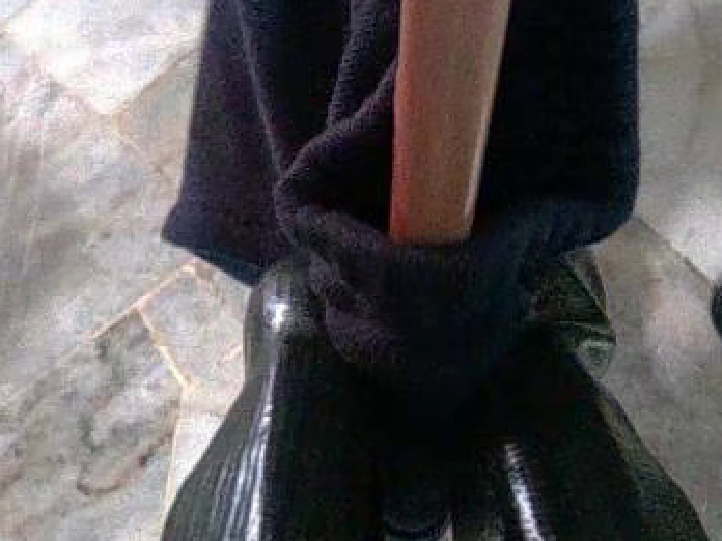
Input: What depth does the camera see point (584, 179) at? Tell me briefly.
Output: Its depth is about 7.5 cm.
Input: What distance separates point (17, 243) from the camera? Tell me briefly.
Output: It's roughly 79.8 cm from the lens.
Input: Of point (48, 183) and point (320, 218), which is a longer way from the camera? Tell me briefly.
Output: Looks like point (48, 183).
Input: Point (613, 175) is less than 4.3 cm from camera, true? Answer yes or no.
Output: No.
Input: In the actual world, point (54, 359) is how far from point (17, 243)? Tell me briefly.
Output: Straight line: 12.0 cm.
